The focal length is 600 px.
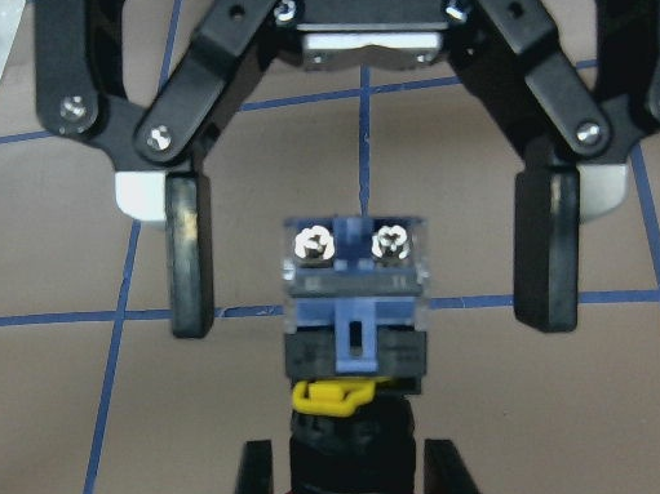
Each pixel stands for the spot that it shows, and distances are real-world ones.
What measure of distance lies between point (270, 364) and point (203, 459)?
0.10 meters

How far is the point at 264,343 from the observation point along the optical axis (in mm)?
530

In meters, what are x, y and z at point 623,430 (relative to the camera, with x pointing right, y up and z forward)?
(0.214, -0.134, 0.446)

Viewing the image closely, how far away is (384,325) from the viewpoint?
0.12m

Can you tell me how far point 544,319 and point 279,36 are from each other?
0.09 m

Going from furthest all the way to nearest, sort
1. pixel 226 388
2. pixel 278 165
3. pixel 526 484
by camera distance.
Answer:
pixel 278 165, pixel 226 388, pixel 526 484

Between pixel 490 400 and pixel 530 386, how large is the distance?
0.03m

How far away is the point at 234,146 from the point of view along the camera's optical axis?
2.086ft

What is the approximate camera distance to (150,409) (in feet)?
1.72

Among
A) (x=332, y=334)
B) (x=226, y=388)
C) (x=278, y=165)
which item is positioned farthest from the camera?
(x=278, y=165)

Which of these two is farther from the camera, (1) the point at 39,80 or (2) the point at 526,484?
(2) the point at 526,484

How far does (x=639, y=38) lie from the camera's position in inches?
5.44

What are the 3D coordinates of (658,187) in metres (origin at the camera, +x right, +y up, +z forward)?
(0.278, 0.050, 0.523)

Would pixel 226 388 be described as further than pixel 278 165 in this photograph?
No

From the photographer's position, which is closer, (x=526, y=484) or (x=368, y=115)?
(x=526, y=484)

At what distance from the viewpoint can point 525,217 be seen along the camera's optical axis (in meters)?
0.15

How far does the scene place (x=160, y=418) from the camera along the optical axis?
51.8cm

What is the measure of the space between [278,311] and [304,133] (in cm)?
19.6

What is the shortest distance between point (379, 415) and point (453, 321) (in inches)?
15.35

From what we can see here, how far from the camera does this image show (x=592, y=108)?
13.2 cm

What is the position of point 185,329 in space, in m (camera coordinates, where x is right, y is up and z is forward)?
(-0.032, -0.018, 0.130)

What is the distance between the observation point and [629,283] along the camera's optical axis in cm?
49.2

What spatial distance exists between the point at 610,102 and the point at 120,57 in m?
0.11
